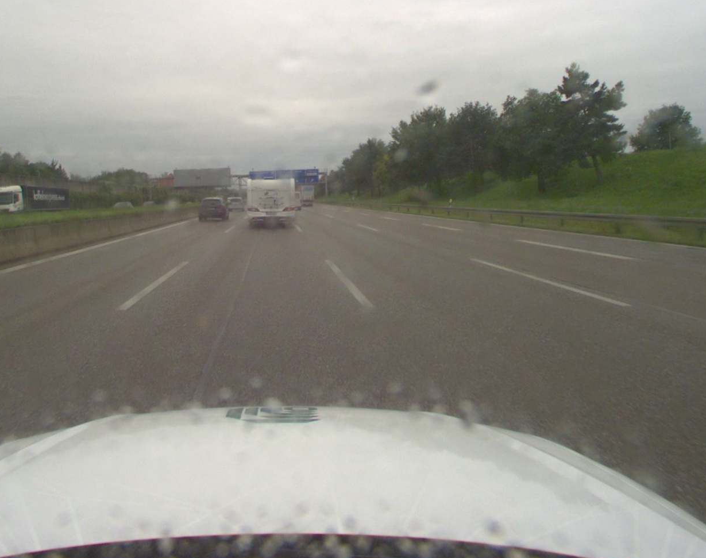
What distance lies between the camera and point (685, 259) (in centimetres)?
1450

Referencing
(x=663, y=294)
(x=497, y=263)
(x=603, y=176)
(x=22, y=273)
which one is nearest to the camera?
(x=663, y=294)

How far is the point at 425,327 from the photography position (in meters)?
6.83

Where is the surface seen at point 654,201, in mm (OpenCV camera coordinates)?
(15368, -4198, 31865)

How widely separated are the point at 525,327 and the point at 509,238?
14.4m

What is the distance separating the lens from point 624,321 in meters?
7.46

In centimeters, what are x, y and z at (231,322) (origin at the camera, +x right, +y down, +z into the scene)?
(-155, 52, 691)

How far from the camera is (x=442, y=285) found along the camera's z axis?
32.8ft

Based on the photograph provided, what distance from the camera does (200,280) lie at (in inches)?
404

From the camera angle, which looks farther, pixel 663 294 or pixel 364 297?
pixel 663 294

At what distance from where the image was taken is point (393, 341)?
6.13 m

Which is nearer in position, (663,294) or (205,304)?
(205,304)

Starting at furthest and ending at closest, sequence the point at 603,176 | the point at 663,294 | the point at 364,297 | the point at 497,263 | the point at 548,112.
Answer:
the point at 548,112, the point at 603,176, the point at 497,263, the point at 663,294, the point at 364,297

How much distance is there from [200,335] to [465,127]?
226 feet

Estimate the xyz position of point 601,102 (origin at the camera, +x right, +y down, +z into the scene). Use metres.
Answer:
(19.03, -13.92, 45.91)

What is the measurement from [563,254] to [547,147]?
34650 mm

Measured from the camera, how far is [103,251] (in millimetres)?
15836

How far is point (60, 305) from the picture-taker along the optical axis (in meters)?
7.70

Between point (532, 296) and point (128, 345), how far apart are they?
19.7 feet

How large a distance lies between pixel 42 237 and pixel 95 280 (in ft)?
20.7

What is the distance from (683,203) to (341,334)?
28569 mm

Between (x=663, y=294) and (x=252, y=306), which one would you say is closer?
(x=252, y=306)

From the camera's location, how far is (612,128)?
1845 inches
